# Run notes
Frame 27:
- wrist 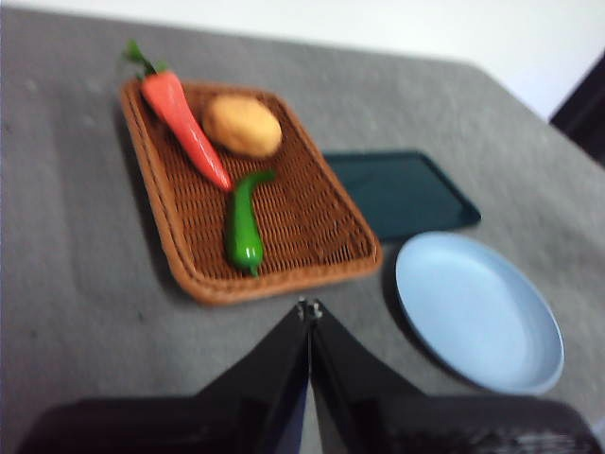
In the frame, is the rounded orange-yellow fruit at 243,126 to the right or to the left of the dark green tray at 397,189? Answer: left
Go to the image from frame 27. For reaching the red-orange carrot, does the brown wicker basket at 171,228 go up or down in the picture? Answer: up
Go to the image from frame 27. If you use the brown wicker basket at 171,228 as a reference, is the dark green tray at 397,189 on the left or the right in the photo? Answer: right
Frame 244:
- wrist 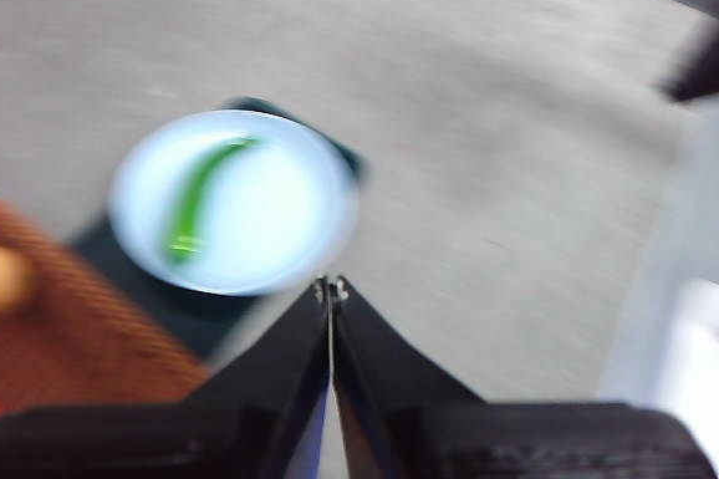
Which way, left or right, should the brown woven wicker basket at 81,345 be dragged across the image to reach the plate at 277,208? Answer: right
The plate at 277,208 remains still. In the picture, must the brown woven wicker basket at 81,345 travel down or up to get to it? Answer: up
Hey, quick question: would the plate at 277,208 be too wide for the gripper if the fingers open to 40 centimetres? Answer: no
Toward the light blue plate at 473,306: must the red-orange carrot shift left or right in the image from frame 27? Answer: right
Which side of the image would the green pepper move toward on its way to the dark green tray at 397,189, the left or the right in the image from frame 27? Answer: right
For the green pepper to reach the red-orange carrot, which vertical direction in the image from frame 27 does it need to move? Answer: up
